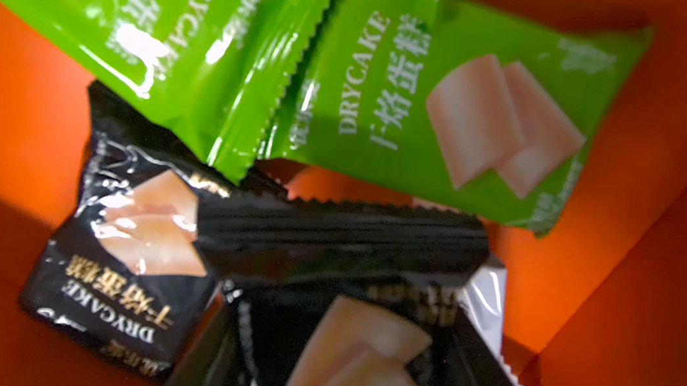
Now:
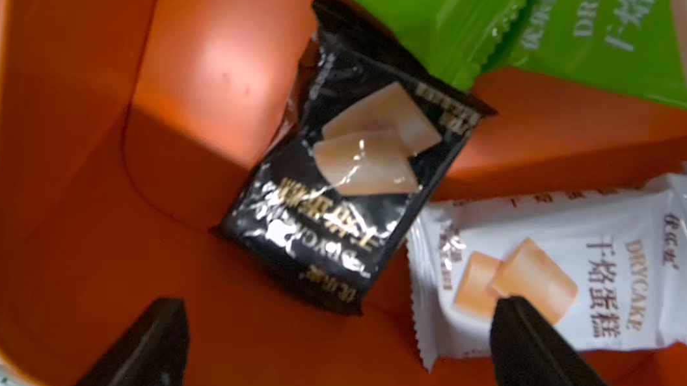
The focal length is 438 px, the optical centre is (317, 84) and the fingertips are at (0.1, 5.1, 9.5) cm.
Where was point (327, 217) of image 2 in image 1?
[122, 294]
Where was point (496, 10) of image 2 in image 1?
[255, 106]
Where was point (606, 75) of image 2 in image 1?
[375, 171]
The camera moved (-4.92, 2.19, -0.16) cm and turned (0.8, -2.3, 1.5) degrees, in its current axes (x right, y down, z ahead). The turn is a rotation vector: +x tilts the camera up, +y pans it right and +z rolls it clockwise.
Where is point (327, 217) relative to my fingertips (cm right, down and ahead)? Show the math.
Same point in image 1: (122, 294)
Lens distortion: small
With the camera's turn undone = (122, 294) rotated by (-0.8, 2.3, -1.5) degrees = (147, 303)
Disparity in x = 147 − 327 = -180 px
Pixels from centre = 147 − 317 = -170 px
Depth = (focal length × move right − pixels from centre × move ahead) / disparity = (438 × (-4.92) − (-170) × (-0.16)) / (-180) = (-2154.96 − 27.2) / (-180) = -2182.16 / (-180) = 12.1 cm
Right of the camera ≈ 0.3 cm
Down from the camera ≈ 3.4 cm
Offset = (right, down, depth) − fingertips = (0.3, 3.4, 12.1) − (0.1, 5.1, 9.5) = (0.2, -1.7, 2.6) cm
Between the fingers? no
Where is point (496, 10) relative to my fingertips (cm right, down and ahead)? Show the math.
Same point in image 1: (255, 106)
Lens distortion: small
With the camera's turn undone = (255, 106) rotated by (-0.8, 2.3, -1.5) degrees = (273, 113)
Disparity in x = 273 − 496 = -223 px
Pixels from centre = 273 − 317 = -44 px
Depth = (focal length × move right − pixels from centre × move ahead) / disparity = (438 × (-4.92) − (-44) × (-0.16)) / (-223) = (-2154.96 − 7.04) / (-223) = -2162 / (-223) = 9.7 cm
Right of the camera = (x − centre x) × depth / focal length = (496 − 317) × 9.7 / 438 = 4.0 cm
Down from the camera = (y − centre y) × depth / focal length = (10 − 84) × 9.7 / 438 = -1.6 cm
Offset = (right, down, depth) − fingertips = (4.0, -1.6, 9.7) − (0.1, 5.1, 9.5) = (3.9, -6.7, 0.2) cm
Between the fingers? no
